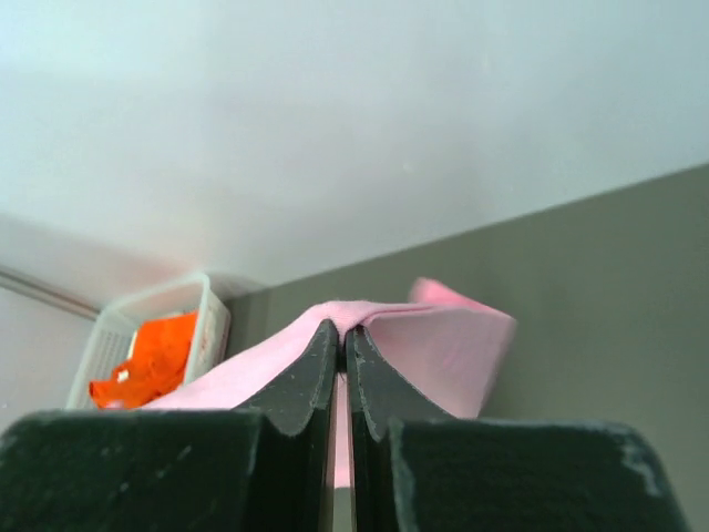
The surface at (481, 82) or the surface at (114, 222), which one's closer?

the surface at (481, 82)

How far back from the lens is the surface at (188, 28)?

15.7 in

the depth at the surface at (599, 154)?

20.5 in

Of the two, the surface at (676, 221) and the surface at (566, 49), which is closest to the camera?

the surface at (566, 49)

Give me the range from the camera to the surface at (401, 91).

17.8 in

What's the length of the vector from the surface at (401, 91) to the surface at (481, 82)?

3.2 in

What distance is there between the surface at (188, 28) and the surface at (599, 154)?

18.7 in

